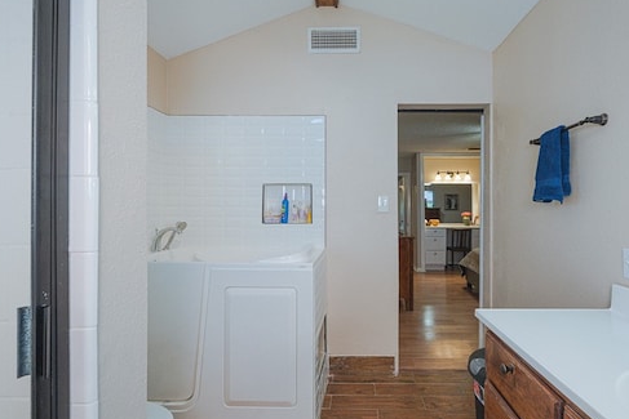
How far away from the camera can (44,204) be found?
0.63 meters

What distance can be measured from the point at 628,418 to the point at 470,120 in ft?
15.4

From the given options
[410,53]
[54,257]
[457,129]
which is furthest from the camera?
[457,129]

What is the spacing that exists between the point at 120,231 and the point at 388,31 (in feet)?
8.58

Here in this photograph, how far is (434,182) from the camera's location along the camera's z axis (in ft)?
28.2

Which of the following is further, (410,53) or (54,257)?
(410,53)

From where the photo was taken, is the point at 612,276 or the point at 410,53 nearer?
the point at 612,276

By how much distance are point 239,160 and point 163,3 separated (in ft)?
3.52

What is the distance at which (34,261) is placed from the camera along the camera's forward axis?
63cm

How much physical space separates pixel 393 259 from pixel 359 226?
35 centimetres

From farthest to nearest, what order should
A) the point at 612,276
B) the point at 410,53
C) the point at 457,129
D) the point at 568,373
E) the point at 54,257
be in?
1. the point at 457,129
2. the point at 410,53
3. the point at 612,276
4. the point at 568,373
5. the point at 54,257

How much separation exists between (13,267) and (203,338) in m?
1.58

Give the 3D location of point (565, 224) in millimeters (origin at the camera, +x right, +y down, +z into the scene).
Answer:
(1166, 73, 1758)

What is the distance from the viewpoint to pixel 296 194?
2879 millimetres

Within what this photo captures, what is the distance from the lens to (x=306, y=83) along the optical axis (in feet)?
9.37

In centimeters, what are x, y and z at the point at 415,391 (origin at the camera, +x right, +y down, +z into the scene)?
(67, 120, 251)

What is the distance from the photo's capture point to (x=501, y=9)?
227cm

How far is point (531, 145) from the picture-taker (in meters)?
2.09

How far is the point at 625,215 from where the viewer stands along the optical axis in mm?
1353

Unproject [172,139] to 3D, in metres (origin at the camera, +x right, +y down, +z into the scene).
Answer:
(-1.04, -0.51, 2.94)

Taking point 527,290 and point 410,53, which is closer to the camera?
point 527,290

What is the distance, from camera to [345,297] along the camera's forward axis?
283 cm

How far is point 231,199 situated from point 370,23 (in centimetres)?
162
